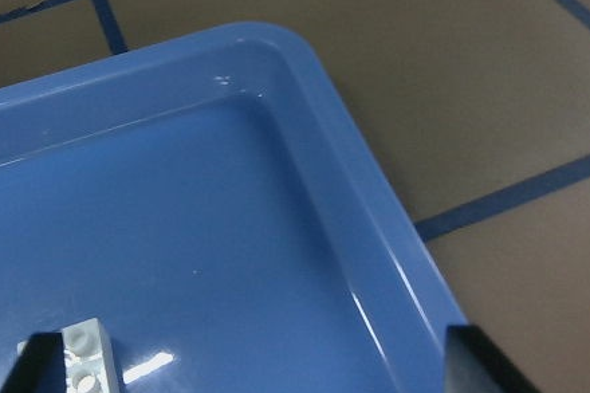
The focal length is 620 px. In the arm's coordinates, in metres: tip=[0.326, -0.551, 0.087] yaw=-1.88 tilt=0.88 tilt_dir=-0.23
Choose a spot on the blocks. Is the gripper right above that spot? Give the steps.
Blocks: at (85, 372)
Going straight down, the gripper lands: below the image
Error right in the image ≈ -0.065 m
Error up in the image ≈ 0.024 m
Image right, in the arm's axes = (cos(yaw), sin(yaw)) = (cos(-1.88), sin(-1.88)) = (-0.304, -0.953)
Image up, in the arm's axes = (-sin(yaw), cos(yaw)) = (0.953, -0.304)
Move = error right × image right + error up × image up = -0.065 × (-0.304, -0.953) + 0.024 × (0.953, -0.304) = (0.043, 0.055) m
Goal = tip + move = (0.326, -0.551) + (0.043, 0.055) = (0.369, -0.496) m
Distance to move = √(0.043² + 0.055²) = 0.070 m
Lined up (within 0.02 m)? 0.070 ≥ 0.02, so no
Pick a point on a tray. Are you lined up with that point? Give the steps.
Tray: at (176, 185)
Going straight down, the gripper lands: below the image
Error right in the image ≈ -0.034 m
Error up in the image ≈ 0.115 m
Image right, in the arm's axes = (cos(yaw), sin(yaw)) = (cos(-1.88), sin(-1.88)) = (-0.304, -0.953)
Image up, in the arm's axes = (-sin(yaw), cos(yaw)) = (0.953, -0.304)
Move = error right × image right + error up × image up = -0.034 × (-0.304, -0.953) + 0.115 × (0.953, -0.304) = (0.120, -0.003) m
Goal = tip + move = (0.326, -0.551) + (0.120, -0.003) = (0.446, -0.554) m
Distance to move = √(0.120² + (-0.003)²) = 0.120 m
Lined up (within 0.02 m)? 0.120 ≥ 0.02, so no
